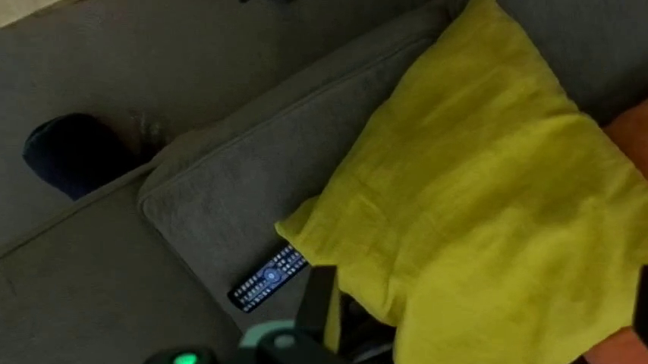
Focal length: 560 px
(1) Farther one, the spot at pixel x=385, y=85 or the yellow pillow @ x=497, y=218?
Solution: The spot at pixel x=385, y=85, I'd say.
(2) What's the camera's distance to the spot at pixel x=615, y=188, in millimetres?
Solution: Around 552 mm.
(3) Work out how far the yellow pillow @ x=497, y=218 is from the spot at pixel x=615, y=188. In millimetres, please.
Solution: About 126 mm.
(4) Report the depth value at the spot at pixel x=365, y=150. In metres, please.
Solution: It's roughly 0.693 m from the lens.
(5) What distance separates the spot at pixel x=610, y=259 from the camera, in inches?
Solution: Around 21.4 in.
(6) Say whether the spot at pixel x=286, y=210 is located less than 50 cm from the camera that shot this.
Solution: nope
